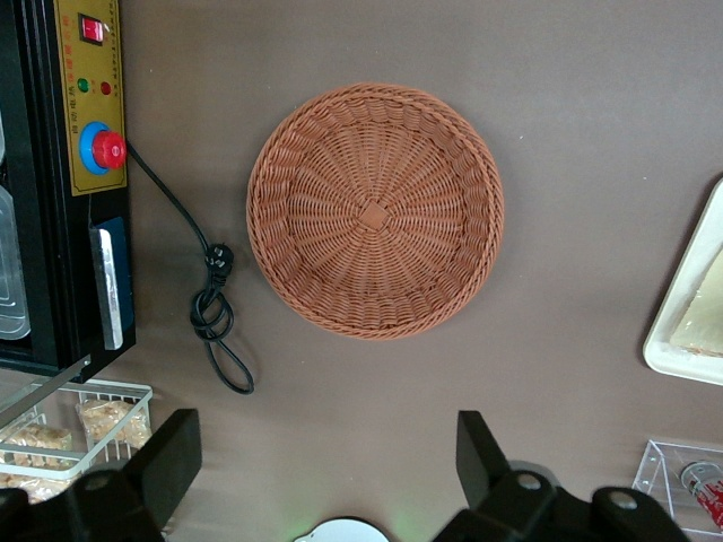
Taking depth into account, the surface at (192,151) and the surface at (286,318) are twenty-five centimetres apart.
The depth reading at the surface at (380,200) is fifty-three centimetres.
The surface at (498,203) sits forty-seven centimetres from the camera.
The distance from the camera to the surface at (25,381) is sixty-seven centimetres.
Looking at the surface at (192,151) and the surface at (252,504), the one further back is the surface at (252,504).
